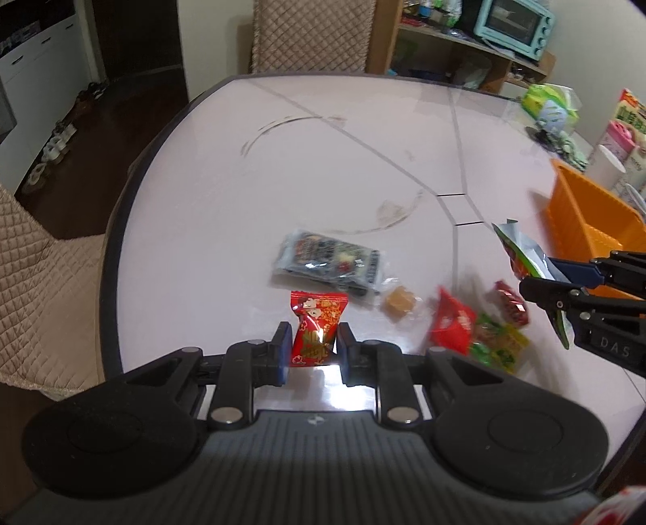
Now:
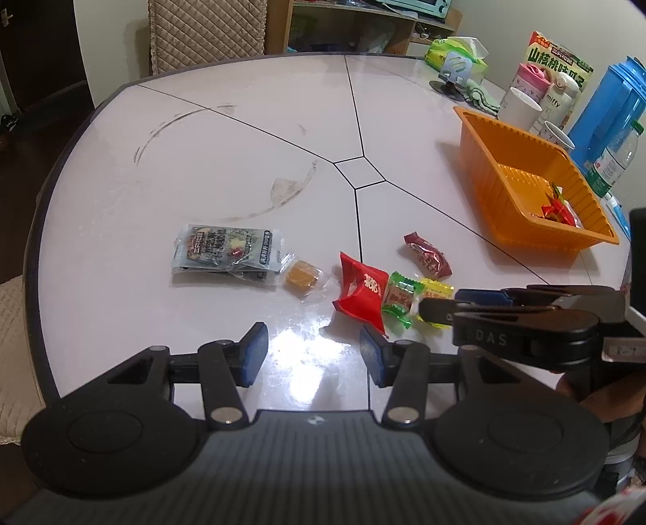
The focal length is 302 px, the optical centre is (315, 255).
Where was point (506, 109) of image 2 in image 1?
[592, 166]
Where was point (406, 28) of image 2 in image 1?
[502, 67]
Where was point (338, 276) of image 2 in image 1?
[433, 307]
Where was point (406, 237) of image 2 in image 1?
[496, 283]
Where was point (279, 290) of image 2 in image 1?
[376, 311]
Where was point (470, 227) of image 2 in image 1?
hidden
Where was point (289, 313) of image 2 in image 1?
[381, 334]
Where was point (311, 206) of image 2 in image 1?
[414, 234]
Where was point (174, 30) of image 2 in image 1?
[279, 32]
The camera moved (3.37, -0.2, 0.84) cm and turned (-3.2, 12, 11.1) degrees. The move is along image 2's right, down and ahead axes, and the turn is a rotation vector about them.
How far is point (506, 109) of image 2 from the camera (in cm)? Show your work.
Match in image 1: (592, 166)
Lens distortion: too large to triangulate
Depth ~ 48.2 cm
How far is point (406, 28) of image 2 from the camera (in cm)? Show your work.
Match in image 1: (502, 67)
Lens distortion: too large to triangulate
Depth ~ 99.9 cm
